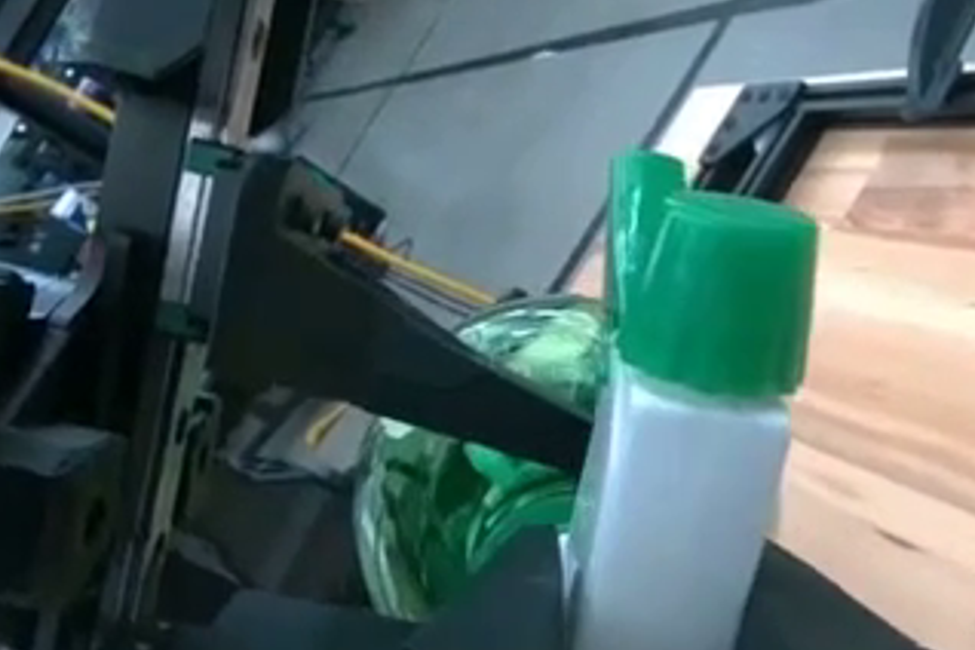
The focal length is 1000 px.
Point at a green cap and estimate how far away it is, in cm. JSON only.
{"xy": [718, 311], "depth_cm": 8.0}
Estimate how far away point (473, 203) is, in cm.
373.9
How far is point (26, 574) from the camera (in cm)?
12.1
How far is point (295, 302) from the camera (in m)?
0.136
